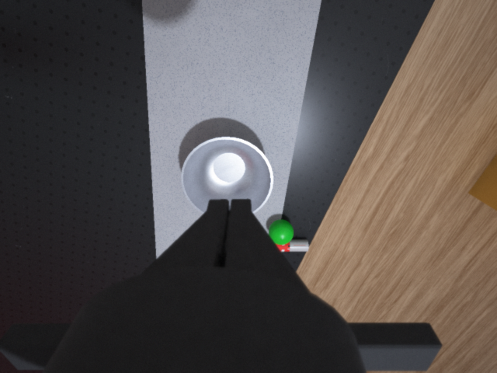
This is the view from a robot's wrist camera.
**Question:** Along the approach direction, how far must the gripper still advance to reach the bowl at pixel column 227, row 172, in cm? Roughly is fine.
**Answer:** 30

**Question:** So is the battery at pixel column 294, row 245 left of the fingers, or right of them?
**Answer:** right

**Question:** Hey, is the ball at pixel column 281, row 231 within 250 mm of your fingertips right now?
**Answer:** No.

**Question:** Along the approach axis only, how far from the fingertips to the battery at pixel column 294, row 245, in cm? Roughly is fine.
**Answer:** 27

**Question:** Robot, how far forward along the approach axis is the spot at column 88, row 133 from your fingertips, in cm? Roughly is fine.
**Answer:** 30

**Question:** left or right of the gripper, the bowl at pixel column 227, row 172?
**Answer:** left

